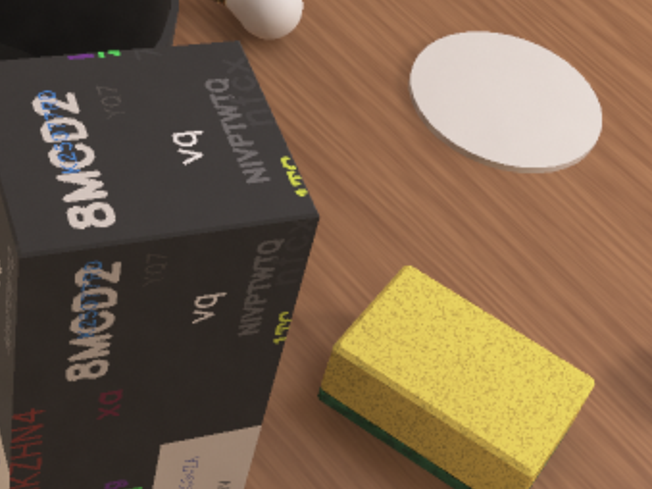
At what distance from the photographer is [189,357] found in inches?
14.33

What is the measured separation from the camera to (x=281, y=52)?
0.679m

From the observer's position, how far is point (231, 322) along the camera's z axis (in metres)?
0.358

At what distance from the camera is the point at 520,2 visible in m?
0.746

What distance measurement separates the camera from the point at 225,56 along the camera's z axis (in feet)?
1.211

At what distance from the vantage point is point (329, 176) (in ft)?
2.059

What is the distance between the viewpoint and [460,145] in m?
0.653

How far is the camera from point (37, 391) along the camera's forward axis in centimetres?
35.2

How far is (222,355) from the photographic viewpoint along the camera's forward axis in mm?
369
